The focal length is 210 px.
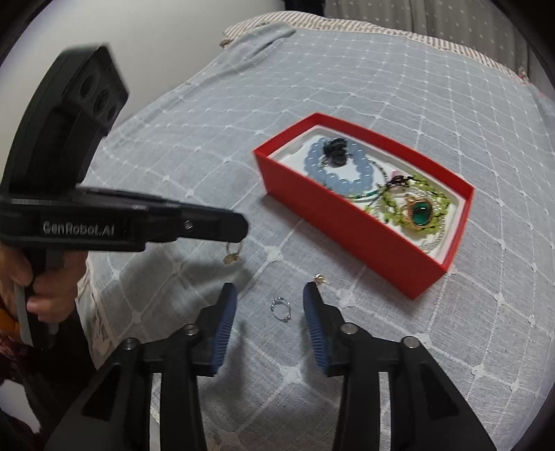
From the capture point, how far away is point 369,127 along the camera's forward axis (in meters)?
0.260

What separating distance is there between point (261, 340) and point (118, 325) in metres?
0.155

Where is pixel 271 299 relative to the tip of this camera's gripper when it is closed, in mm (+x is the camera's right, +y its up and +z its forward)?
(-1, -14, 31)

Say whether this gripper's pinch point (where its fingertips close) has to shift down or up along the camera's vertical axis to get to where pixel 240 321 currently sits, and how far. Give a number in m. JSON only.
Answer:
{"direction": "down", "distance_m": 0.030}

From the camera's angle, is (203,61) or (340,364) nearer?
(340,364)

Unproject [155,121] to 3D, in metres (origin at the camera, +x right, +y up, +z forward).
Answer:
(-0.336, 0.326, 0.488)

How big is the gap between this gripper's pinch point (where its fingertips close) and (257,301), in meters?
0.038

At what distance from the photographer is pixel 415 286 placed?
0.397 ft

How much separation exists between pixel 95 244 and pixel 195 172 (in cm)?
23.1

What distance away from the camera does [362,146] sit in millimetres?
179

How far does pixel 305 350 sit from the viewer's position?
0.436ft

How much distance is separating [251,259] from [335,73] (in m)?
0.573

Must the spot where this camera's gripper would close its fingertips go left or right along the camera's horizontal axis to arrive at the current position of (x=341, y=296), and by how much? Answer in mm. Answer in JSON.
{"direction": "right", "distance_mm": 51}

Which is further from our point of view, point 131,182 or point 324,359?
point 131,182

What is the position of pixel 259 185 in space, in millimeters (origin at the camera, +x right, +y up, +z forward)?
(-13, 54, 232)

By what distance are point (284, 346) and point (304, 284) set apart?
51 millimetres

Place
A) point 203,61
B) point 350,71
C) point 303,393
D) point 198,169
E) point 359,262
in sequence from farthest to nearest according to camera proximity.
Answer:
point 203,61 > point 350,71 > point 198,169 > point 359,262 > point 303,393

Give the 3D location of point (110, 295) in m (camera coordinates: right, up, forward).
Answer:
(-0.185, -0.070, 0.187)

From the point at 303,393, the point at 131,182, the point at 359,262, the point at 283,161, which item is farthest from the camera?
the point at 131,182

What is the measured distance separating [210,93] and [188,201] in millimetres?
473

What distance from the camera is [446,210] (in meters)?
0.124

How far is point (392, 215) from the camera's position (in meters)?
0.139

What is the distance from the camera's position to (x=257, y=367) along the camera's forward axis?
130 mm

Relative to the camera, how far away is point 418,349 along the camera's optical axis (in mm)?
60

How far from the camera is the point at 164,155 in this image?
0.333 meters

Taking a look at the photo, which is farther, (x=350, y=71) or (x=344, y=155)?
(x=350, y=71)

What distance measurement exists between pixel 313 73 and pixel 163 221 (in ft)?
1.992
